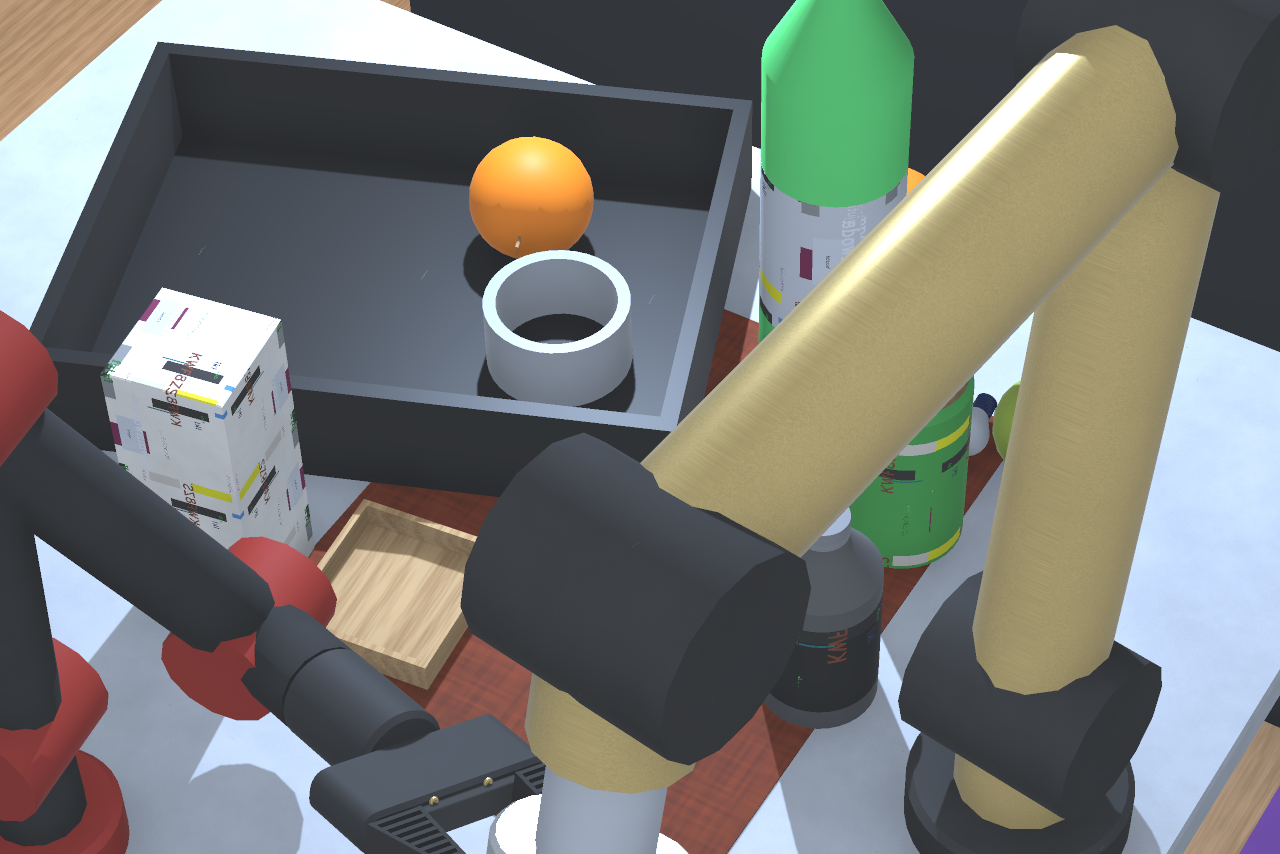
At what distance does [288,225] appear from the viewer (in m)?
2.022

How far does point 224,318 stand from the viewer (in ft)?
5.551

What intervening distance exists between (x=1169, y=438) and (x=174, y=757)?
0.631 meters

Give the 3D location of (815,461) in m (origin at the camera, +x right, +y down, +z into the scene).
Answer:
(0.069, 0.014, 1.215)

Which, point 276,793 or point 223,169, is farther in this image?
point 223,169

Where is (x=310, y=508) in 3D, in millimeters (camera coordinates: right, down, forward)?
(-199, 49, 1853)

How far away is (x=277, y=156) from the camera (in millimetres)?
2069

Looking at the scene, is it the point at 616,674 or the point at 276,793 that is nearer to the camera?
the point at 616,674

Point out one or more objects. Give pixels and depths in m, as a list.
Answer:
- bottle (835,633): 1.668 m
- tray (398,590): 1.801 m

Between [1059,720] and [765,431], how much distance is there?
0.404m

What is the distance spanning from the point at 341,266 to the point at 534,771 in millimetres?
536

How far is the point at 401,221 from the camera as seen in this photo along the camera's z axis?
2022 mm

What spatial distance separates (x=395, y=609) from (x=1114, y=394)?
1.722 feet

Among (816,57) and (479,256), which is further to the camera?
(479,256)

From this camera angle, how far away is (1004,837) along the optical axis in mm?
1632

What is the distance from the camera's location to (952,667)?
1.581 meters

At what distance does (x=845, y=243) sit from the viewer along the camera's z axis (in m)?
1.819

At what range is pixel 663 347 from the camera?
6.352 ft
